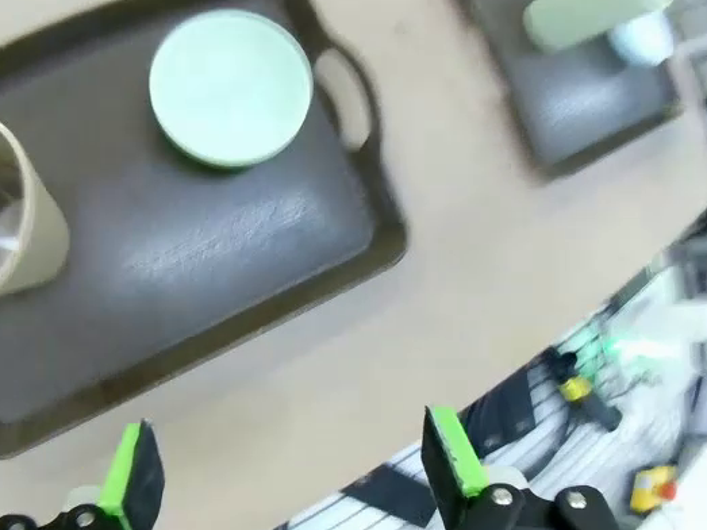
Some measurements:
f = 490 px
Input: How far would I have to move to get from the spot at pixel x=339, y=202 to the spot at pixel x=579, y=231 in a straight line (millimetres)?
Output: about 299 mm
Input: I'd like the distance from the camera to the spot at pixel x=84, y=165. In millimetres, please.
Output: about 325 mm
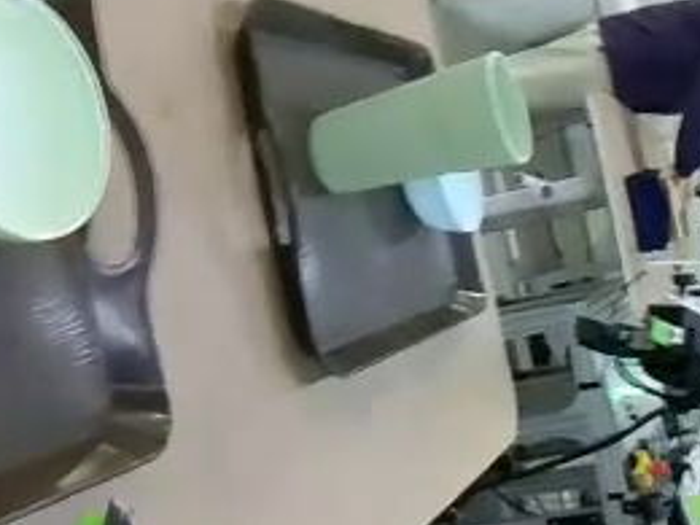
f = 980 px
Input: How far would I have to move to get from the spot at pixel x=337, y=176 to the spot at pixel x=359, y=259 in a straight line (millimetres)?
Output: about 82 mm
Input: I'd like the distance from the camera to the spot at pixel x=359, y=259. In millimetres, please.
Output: about 812 mm
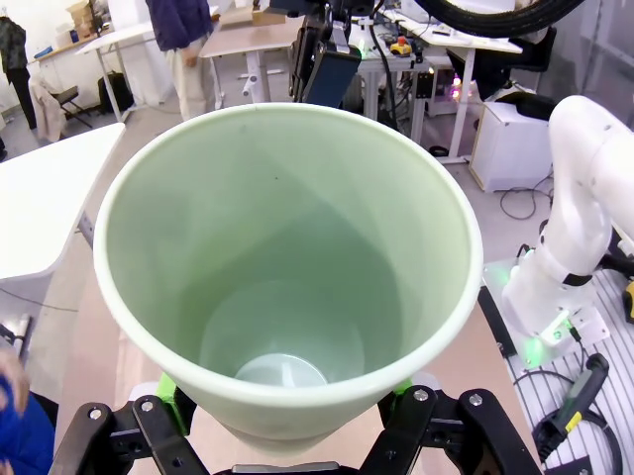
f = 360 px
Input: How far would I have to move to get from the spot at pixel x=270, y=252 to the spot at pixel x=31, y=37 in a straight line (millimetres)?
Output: about 4740 mm
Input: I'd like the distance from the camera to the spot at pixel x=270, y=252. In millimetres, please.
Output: about 143 mm
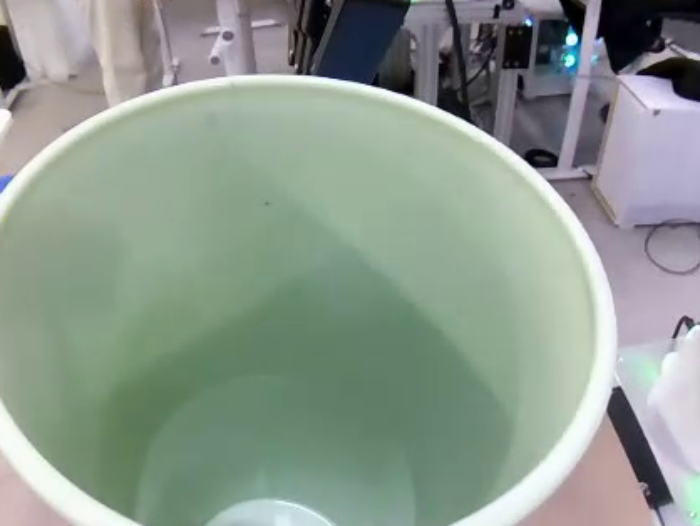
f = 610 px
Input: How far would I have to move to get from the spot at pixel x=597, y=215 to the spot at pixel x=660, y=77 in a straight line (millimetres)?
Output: about 557 mm
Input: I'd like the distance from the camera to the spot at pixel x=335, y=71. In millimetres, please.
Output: about 261 mm
